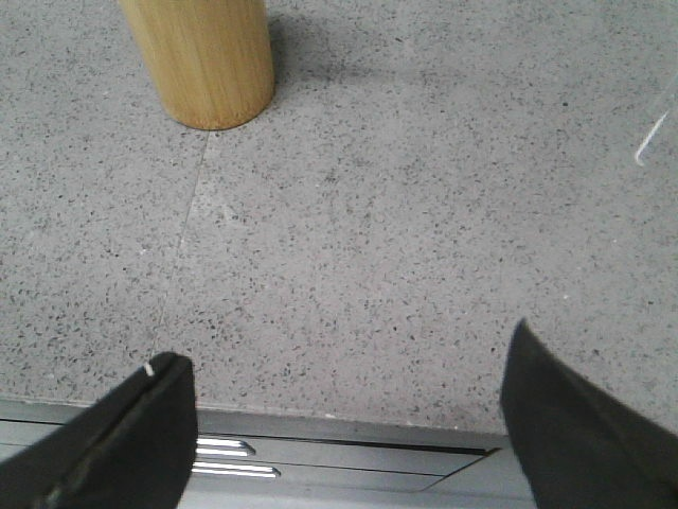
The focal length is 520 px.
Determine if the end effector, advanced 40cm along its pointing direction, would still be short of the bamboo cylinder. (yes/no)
No
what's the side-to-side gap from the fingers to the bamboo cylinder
Left 7.6cm
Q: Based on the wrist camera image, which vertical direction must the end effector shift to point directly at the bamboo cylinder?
Up
